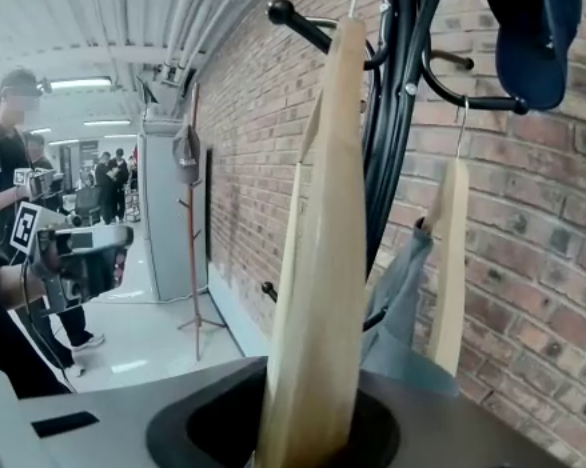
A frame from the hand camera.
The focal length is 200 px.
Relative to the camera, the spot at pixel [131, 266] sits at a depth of 2.16 m.
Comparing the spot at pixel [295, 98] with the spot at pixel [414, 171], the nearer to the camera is the spot at pixel [414, 171].
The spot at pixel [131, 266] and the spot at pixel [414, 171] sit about 2.99 m from each other.
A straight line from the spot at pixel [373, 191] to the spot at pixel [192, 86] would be 3.32 m long.
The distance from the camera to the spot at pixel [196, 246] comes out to 1.78 m.
